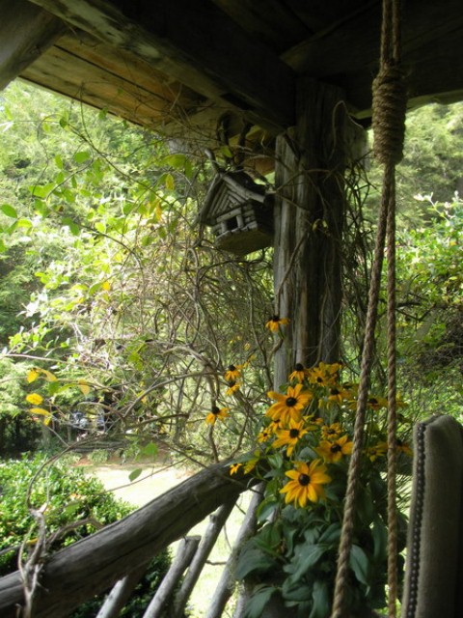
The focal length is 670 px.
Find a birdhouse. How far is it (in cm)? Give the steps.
Location: (238, 213)
Edge pixels: (221, 171), (254, 250)
Size in the image = sqrt((254 - 221)**2 + (250 - 171)**2) = 86 px
Physical size ~ 19.1 cm
Distance = focal length * physical size / size in the image = 670 * 19.1 / 86 = 148.8 cm
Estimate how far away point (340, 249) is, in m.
1.443
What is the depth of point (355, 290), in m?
1.448
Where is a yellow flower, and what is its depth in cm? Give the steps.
Location: (306, 483)
Edge pixels: (285, 502), (324, 464)
Size in the image = sqrt((324 - 285)**2 + (502 - 464)**2) = 54 px
Physical size ~ 8.3 cm
Distance = focal length * physical size / size in the image = 670 * 8.3 / 54 = 103.0 cm
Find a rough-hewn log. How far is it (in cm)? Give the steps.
Location: (202, 557)
Edge pixels: (174, 616), (231, 498)
Size in the image = sqrt((231 - 174)**2 + (616 - 498)**2) = 131 px
Physical size ~ 27.1 cm
Distance = focal length * physical size / size in the image = 670 * 27.1 / 131 = 138.6 cm
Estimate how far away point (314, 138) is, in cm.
144.5
